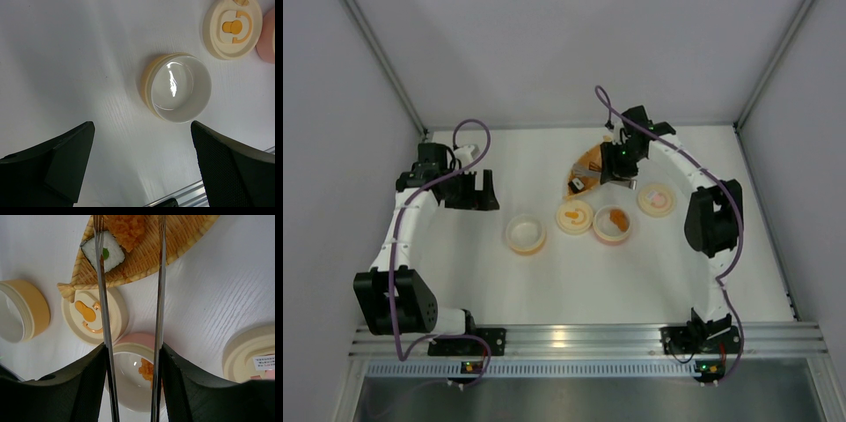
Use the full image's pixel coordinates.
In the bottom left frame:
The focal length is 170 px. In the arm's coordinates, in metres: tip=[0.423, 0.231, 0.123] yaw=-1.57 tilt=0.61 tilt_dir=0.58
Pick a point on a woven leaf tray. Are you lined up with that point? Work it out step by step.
Woven leaf tray: pixel (181, 236)
Going straight down, the gripper lands at: (159, 309)
Gap right in the image ≈ 0.023 m
Gap up in the image ≈ 0.091 m
Image right, in the arm's axes = (cos(yaw), sin(yaw)) = (cos(-1.57), sin(-1.57)) = (0.001, -1.000)
Image up, in the arm's axes = (-sin(yaw), cos(yaw)) = (1.000, 0.001)
Move = gap right × image right + gap up × image up = 0.023 × (0.001, -1.000) + 0.091 × (1.000, 0.001) = (0.091, -0.023) m
New position = tip + move = (0.423, 0.231) + (0.091, -0.023) = (0.514, 0.208) m
Distance to move = √(0.091² + (-0.023)²) = 0.094 m
Lined up (within 0.02 m)? 0.094 ≥ 0.02, so no
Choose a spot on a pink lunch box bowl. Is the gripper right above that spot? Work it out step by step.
Pink lunch box bowl: pixel (128, 387)
Going straight down, the gripper lands at: (159, 309)
Gap right in the image ≈ -0.040 m
Gap up in the image ≈ -0.136 m
Image right, in the arm's axes = (cos(yaw), sin(yaw)) = (cos(-1.57), sin(-1.57)) = (0.001, -1.000)
Image up, in the arm's axes = (-sin(yaw), cos(yaw)) = (1.000, 0.001)
Move = gap right × image right + gap up × image up = -0.040 × (0.001, -1.000) + (-0.136) × (1.000, 0.001) = (-0.136, 0.040) m
New position = tip + move = (0.423, 0.231) + (-0.136, 0.040) = (0.287, 0.271) m
Distance to move = √((-0.136)² + 0.040²) = 0.142 m
Lined up (within 0.02 m)? 0.142 ≥ 0.02, so no
